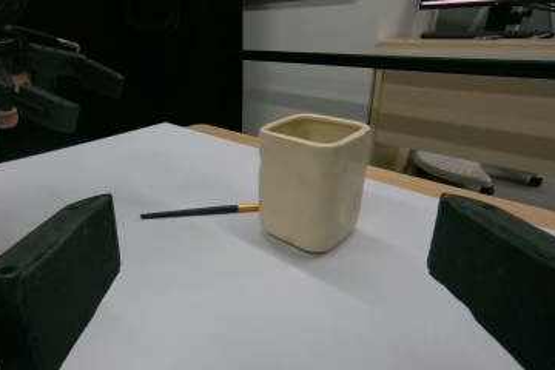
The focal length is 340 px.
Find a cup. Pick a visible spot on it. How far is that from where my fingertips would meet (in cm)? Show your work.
Where the fingertips would meet: at (271, 204), depth ≈ 11.2 cm
Cup: at (313, 147), depth ≈ 25.8 cm
Forward = object depth − fingertip depth = 25.8 − 11.2 = 14.6 cm
Right of the fingertips ≈ 4.4 cm
Down from the fingertips ≈ -3.5 cm
Straight-line distance = √(forward² + right² + down²) = √(14.6² + 4.4² + (-3.5)²) = 15.6 cm
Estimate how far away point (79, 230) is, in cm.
7.4
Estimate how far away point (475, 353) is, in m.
0.210
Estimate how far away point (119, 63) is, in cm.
146.0
